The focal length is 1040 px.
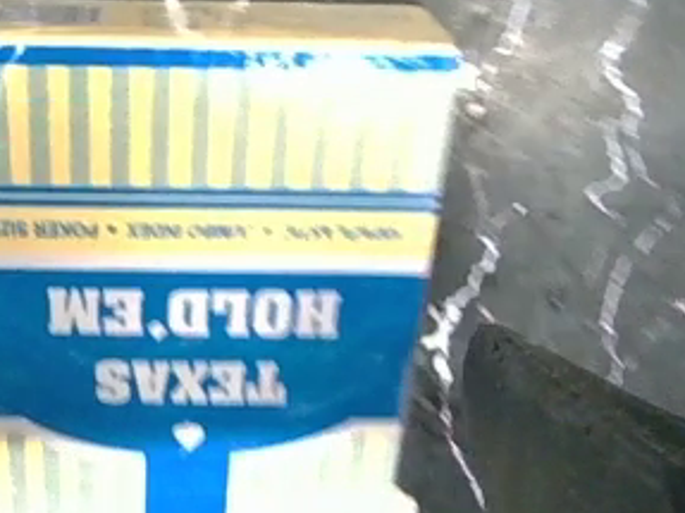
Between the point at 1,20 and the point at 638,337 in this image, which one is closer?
the point at 1,20

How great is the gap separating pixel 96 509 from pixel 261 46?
77mm

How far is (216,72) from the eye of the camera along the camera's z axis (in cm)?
12.7

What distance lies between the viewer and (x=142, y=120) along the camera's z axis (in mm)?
129

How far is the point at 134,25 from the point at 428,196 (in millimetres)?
45

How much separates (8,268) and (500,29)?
78mm

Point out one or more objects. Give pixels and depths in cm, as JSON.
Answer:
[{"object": "blue card deck", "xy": [199, 287], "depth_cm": 14.1}]

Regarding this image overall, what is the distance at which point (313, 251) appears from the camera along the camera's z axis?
0.142 metres

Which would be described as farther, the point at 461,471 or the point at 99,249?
the point at 461,471

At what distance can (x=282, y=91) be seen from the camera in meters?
0.130

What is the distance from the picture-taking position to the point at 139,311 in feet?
0.464

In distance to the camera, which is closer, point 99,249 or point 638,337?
point 99,249

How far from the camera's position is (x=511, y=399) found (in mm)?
135

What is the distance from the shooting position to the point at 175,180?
133 mm

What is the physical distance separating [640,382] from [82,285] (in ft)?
0.333

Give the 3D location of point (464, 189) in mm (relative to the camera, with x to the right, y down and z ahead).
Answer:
(18, -10, 166)

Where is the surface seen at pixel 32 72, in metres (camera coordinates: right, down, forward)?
(-0.039, -0.023, 0.124)

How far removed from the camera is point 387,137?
13.5 centimetres
